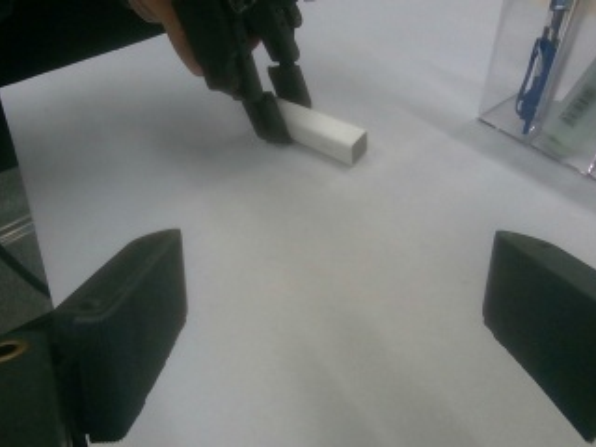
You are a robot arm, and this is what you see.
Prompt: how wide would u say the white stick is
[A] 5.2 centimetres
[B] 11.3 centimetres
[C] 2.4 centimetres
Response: [C] 2.4 centimetres

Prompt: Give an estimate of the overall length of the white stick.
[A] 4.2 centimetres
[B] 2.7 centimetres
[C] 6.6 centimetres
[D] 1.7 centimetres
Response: [C] 6.6 centimetres

